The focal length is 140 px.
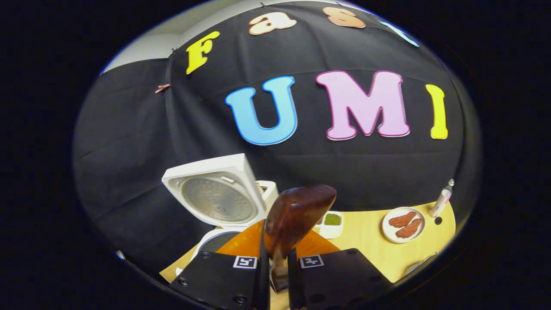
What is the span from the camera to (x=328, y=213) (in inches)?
20.49

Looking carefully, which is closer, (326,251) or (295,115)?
(326,251)

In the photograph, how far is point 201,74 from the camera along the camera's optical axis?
577mm

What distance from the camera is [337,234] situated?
0.401 m

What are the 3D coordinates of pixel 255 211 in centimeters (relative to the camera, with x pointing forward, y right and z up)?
(30.6, -5.0, -14.1)

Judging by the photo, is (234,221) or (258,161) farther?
(258,161)

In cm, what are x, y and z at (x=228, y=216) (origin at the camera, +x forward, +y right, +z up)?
(33.4, -13.1, -17.9)

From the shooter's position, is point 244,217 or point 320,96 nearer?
point 244,217

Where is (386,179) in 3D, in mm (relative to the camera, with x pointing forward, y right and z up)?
(498, 519, -111)

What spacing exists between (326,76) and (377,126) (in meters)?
0.305

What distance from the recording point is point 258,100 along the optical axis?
58.3 centimetres

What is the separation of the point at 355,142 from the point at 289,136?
28.1 cm

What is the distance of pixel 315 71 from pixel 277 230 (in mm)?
610

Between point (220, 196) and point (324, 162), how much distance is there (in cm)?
45.1

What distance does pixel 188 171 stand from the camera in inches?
9.75

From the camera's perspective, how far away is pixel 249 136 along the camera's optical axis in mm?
652

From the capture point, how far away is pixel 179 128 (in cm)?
78.8

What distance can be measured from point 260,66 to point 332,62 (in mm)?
323

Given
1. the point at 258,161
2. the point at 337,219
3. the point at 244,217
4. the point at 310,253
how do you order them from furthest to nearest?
the point at 258,161, the point at 337,219, the point at 244,217, the point at 310,253

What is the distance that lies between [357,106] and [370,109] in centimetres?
5.8

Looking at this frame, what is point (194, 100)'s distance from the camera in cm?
66.8

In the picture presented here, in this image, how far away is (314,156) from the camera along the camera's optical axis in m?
0.583

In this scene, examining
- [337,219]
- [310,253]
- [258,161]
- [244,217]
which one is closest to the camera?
[310,253]
